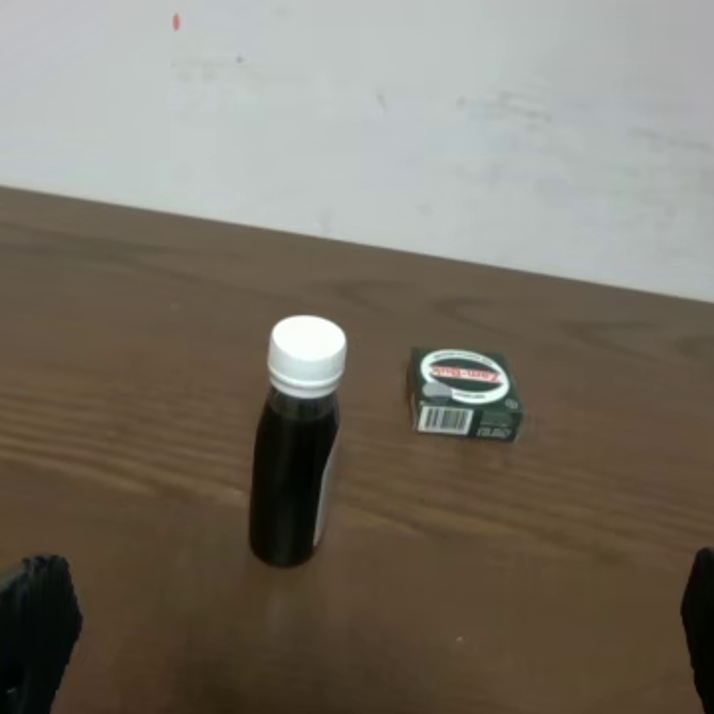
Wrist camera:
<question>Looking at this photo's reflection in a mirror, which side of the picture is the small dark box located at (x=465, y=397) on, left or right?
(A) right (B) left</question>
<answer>(B)</answer>
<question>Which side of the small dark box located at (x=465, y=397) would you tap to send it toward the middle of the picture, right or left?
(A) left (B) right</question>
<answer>(B)</answer>
